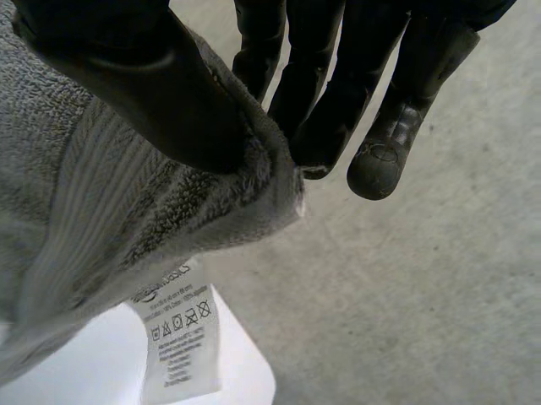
[INFO] estimated depth of the surface at (227, 337) (centimeters): 72.2
[INFO] camera range to the surface at (470, 105) (centimeters): 64.9
[INFO] lens-to-surface at (409, 366) distance (centimeters): 73.0
[INFO] depth to the surface at (229, 13) (centimeters): 72.1
